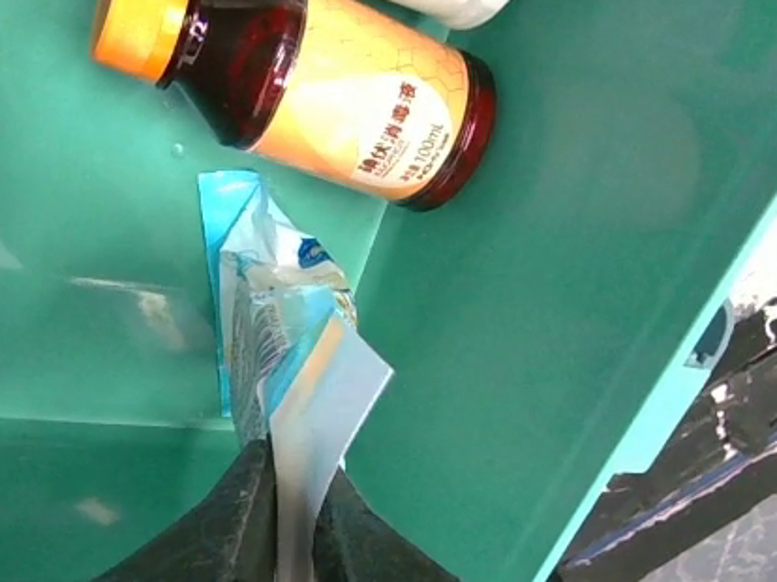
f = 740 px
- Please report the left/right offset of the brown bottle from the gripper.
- It's 2 mm right.
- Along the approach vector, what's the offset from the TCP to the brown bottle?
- About 78 mm.
